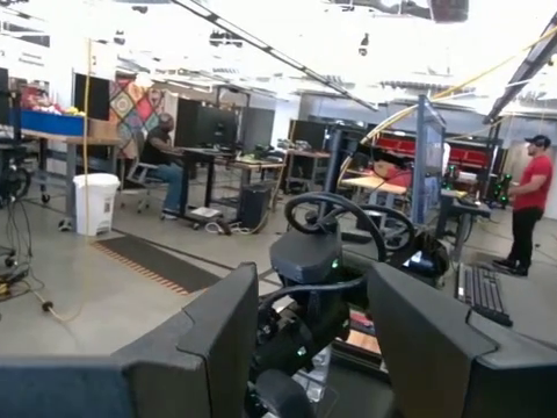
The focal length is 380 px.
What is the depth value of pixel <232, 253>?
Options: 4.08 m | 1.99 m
4.08 m
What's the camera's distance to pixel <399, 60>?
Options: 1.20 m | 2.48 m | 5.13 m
5.13 m
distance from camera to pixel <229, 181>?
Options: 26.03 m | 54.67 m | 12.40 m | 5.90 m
5.90 m
